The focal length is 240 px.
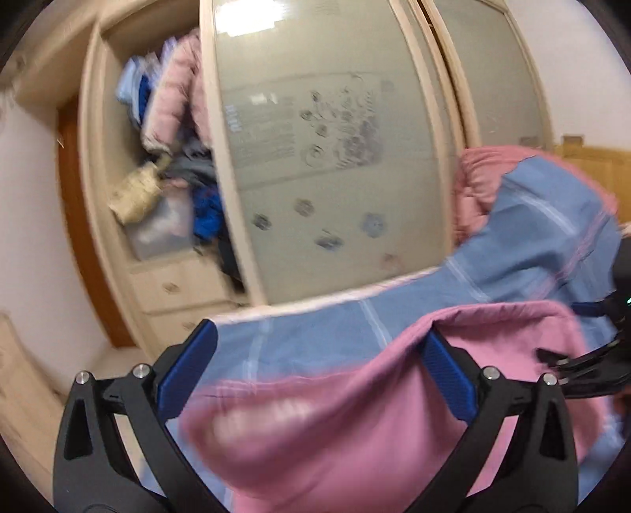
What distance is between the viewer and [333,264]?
83.9cm

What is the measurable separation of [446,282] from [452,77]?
85.3 cm

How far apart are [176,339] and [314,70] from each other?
1.20 metres

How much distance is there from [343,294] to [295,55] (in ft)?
2.76

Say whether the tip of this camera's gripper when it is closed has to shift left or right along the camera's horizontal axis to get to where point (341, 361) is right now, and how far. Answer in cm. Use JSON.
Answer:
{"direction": "right", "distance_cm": 5.3}

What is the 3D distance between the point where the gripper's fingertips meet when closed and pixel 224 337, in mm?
588

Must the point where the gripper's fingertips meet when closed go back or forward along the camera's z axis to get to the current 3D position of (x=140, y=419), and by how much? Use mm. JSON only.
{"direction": "back", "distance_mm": 91}

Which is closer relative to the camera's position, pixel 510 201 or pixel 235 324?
pixel 510 201

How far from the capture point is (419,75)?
0.68 m

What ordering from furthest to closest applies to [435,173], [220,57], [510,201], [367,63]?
[435,173], [367,63], [220,57], [510,201]

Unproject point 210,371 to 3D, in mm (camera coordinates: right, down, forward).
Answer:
(-242, 277, 475)

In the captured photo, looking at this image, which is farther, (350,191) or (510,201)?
(350,191)

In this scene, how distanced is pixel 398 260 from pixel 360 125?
1.648ft

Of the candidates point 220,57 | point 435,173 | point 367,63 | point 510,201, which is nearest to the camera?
point 510,201

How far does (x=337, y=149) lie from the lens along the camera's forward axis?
28.94 inches

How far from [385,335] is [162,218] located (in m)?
0.84

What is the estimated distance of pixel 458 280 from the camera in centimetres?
61.8

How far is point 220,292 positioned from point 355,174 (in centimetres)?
65.0

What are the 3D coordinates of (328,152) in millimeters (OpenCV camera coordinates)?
(41, -318, 734)

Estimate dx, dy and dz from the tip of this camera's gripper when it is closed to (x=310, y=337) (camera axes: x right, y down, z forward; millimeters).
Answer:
(-13, 172, 434)

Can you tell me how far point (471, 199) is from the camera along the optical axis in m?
0.69

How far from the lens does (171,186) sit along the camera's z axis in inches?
28.74

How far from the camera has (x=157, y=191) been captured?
71.7cm

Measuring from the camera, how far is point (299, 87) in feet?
2.16

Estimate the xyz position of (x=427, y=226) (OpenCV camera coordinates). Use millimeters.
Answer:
(427, -96, 853)

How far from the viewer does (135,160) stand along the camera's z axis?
35.22 inches
